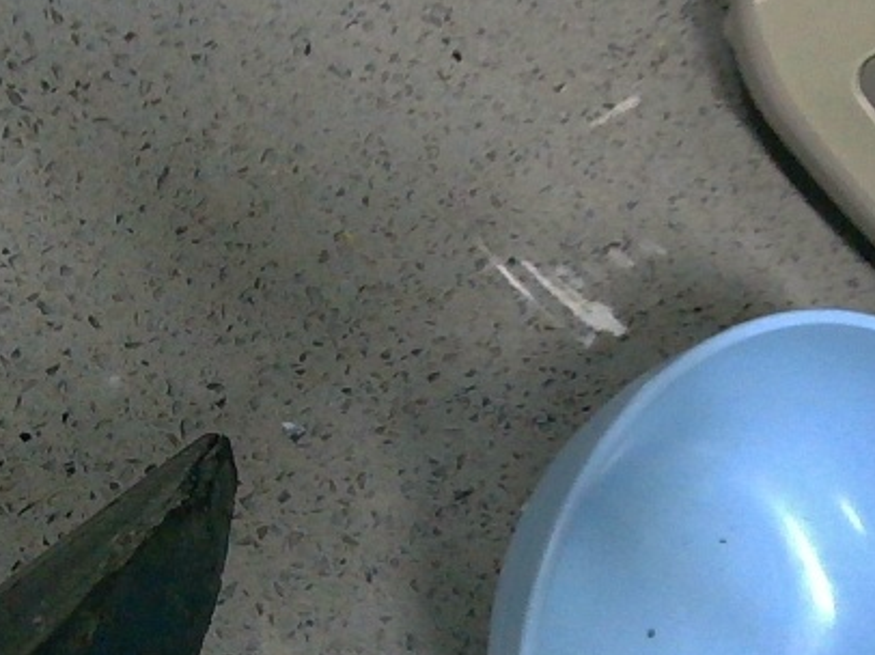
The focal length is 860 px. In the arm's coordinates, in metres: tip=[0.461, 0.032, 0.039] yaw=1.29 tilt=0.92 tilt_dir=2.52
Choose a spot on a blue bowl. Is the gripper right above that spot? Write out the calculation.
Blue bowl: pixel (731, 623)
Spot straight below the gripper: (375, 523)
Gap right in the image ≈ 0.090 m
Gap up in the image ≈ -0.020 m
Image right, in the arm's axes = (cos(yaw), sin(yaw)) = (cos(1.29), sin(1.29)) = (0.277, 0.961)
Image up, in the arm's axes = (-sin(yaw), cos(yaw)) = (-0.961, 0.277)
Move = gap right × image right + gap up × image up = 0.090 × (0.277, 0.961) + (-0.020) × (-0.961, 0.277) = (0.044, 0.081) m
New position = tip + move = (0.461, 0.032) + (0.044, 0.081) = (0.505, 0.113) m
Distance to move = √(0.044² + 0.081²) = 0.092 m
Lined up (within 0.02 m)? 0.092 ≥ 0.02, so no
